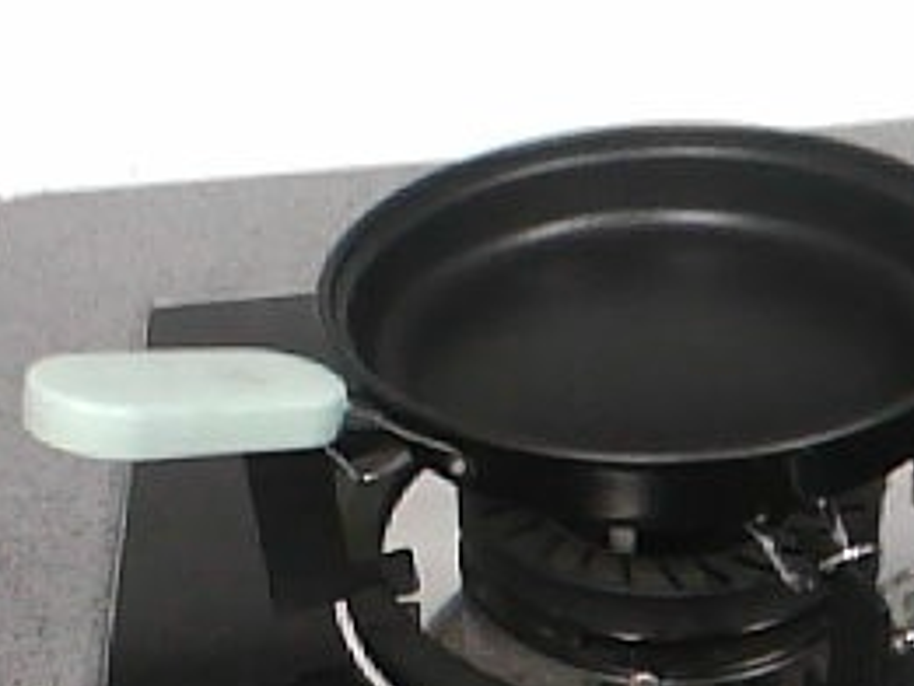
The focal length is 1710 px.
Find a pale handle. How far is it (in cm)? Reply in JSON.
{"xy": [236, 400], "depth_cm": 32.5}
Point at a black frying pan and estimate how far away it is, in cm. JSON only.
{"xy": [681, 330], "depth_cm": 44.4}
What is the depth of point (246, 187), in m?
0.653
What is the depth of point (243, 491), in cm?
49.5
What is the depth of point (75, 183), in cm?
65.6
